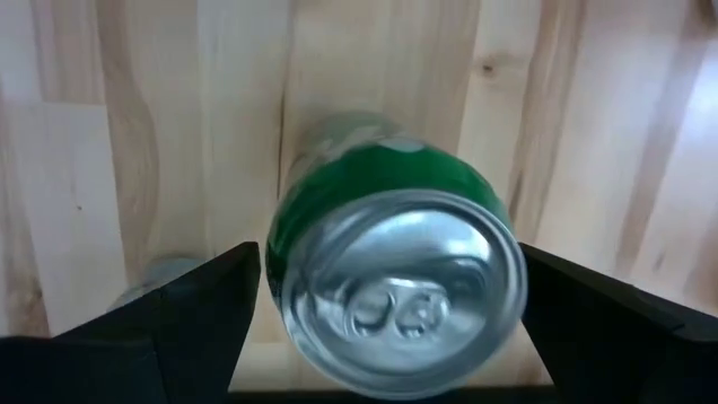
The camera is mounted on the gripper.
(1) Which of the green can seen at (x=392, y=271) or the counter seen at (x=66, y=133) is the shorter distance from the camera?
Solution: the green can
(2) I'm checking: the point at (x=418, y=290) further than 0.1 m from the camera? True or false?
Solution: false
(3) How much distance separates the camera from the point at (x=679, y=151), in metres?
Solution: 0.212 m
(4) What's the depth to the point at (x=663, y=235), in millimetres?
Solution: 229 mm
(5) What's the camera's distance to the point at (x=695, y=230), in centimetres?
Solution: 23.0 cm
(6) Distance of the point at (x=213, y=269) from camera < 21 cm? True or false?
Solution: true
